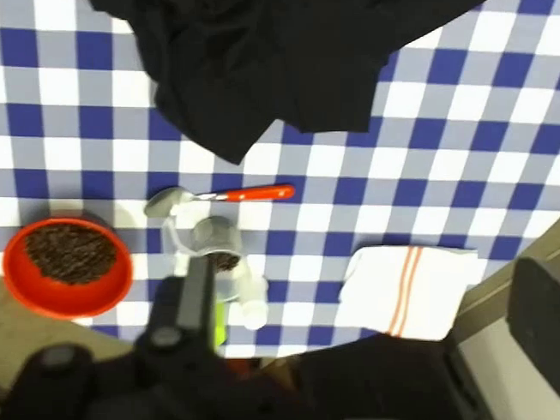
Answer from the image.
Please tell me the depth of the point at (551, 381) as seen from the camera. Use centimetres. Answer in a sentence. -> Along the camera's viewing axis, the point at (551, 381) is 14.9 centimetres out.
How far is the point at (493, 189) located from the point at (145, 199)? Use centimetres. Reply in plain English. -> Straight-line distance, the point at (493, 189) to the point at (145, 199): 47.4 centimetres.
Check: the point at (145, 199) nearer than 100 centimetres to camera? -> yes
